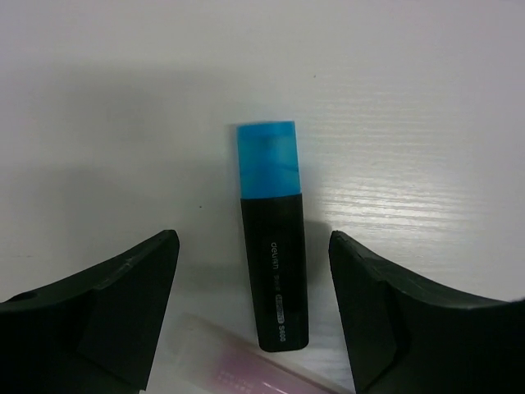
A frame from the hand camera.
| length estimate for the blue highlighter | 10 centimeters. |
